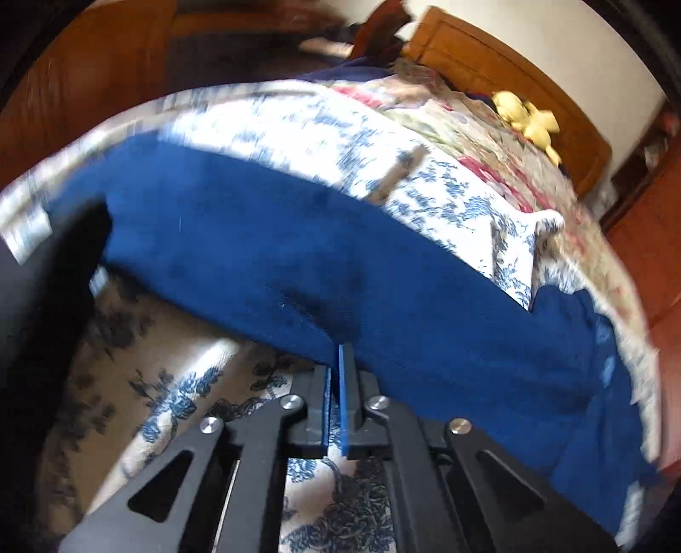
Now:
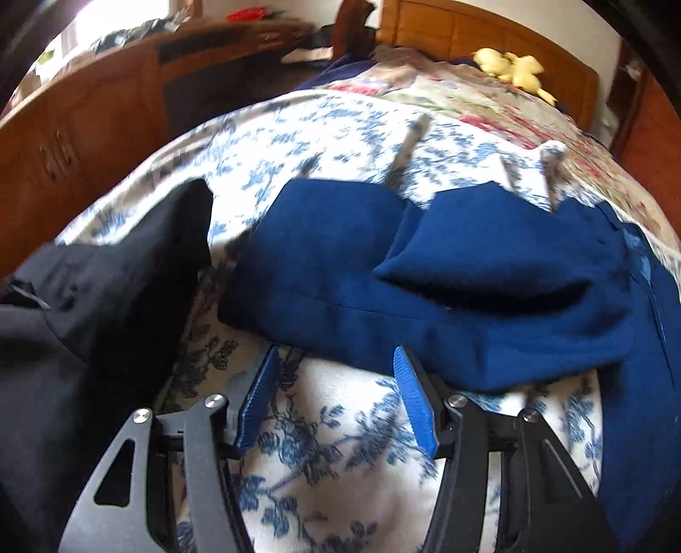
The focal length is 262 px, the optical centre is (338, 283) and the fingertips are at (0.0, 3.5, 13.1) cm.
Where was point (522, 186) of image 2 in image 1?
[506, 260]
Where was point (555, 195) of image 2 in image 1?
[538, 274]
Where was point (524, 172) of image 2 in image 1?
[512, 241]
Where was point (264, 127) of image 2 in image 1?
[235, 117]
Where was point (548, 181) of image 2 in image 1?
[534, 256]
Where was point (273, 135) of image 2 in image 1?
[239, 129]
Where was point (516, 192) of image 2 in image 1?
[497, 271]
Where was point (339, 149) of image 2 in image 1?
[303, 169]
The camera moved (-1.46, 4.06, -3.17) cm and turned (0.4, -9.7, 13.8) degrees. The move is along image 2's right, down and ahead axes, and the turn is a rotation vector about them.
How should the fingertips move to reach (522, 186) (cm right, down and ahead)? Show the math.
In image 1: (506, 260)
Lens distortion: too large to triangulate
Depth ≈ 18.2 cm
Right of the camera ≈ 16.7 cm
Down from the camera ≈ -8.7 cm
Offset = (right, down, depth) - fingertips = (16.7, -8.7, 18.2) - (0.0, 3.5, 13.1) = (16.7, -12.2, 5.1) cm
Between the fingers? no
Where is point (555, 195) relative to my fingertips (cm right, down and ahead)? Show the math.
In image 1: (538, 274)
Lens distortion: too large to triangulate
Depth ≈ 17.8 cm
Right of the camera ≈ 21.1 cm
Down from the camera ≈ -8.6 cm
Offset = (right, down, depth) - fingertips = (21.1, -8.6, 17.8) - (0.0, 3.5, 13.1) = (21.1, -12.1, 4.7) cm
Between the fingers? no
